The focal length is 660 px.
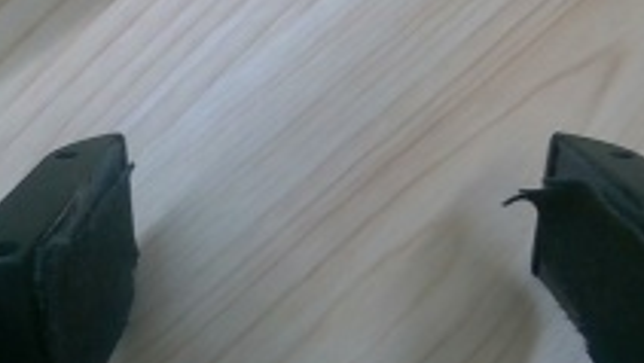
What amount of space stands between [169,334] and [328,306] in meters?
0.03

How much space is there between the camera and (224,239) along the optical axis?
0.353ft

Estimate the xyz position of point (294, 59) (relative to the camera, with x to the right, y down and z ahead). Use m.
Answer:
(-0.005, -0.023, 0.123)

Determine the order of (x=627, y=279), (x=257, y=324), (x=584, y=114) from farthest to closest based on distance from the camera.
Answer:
(x=584, y=114), (x=257, y=324), (x=627, y=279)

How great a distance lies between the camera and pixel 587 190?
3.34 inches

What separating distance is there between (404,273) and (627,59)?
6.3 cm

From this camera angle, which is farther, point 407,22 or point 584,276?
point 407,22

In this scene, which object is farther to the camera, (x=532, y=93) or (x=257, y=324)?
(x=532, y=93)

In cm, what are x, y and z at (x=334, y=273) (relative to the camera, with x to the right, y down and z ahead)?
(0.2, 1.5, 10.7)

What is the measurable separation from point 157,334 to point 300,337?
2.2cm

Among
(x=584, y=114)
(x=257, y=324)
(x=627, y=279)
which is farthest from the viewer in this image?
(x=584, y=114)

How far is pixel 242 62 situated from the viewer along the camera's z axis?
121mm

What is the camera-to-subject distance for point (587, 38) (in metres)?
0.13

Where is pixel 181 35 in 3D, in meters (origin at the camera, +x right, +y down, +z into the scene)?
(-0.026, -0.027, 0.123)

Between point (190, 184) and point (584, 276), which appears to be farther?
point (190, 184)

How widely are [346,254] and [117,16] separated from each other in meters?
0.06

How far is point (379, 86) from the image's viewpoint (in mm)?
122

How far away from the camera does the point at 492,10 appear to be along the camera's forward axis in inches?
5.17

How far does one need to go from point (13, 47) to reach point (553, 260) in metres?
0.10

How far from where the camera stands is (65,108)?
11.4cm

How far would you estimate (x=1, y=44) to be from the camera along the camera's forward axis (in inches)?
4.66

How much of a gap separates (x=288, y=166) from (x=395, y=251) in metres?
0.02

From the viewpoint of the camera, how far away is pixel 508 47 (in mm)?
128
